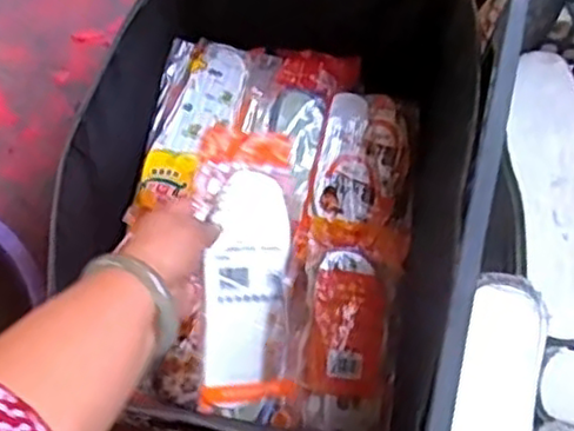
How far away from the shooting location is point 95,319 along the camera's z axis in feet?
1.494

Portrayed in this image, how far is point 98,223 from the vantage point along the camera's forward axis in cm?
70.3

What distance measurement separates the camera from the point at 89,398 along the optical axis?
419 millimetres

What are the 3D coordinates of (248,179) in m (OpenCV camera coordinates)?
(-0.032, -0.029, 0.632)

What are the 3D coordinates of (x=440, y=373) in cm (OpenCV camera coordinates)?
(9.6, 9.9, 49.3)

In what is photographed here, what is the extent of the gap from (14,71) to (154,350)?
0.513 m

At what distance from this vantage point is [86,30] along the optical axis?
91.0 centimetres

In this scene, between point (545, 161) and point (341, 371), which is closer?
point (545, 161)

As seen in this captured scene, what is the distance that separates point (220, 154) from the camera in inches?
24.61

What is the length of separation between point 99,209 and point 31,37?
30.7 cm

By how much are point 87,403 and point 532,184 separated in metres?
0.406

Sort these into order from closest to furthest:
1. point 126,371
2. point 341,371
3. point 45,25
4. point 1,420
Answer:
1. point 1,420
2. point 126,371
3. point 341,371
4. point 45,25

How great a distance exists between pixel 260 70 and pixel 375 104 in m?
0.129

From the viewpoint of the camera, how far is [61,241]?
63.1 cm

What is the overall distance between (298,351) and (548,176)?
277mm

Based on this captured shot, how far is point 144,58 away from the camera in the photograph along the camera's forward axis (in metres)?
0.754

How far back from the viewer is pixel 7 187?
33.04 inches

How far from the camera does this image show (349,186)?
2.620 ft

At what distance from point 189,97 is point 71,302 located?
1.260 feet

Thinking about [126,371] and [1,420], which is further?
[126,371]

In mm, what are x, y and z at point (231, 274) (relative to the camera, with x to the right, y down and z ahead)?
(-45, 48, 620)

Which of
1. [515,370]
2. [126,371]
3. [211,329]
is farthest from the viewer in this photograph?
[211,329]

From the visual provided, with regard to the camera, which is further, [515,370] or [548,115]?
[548,115]
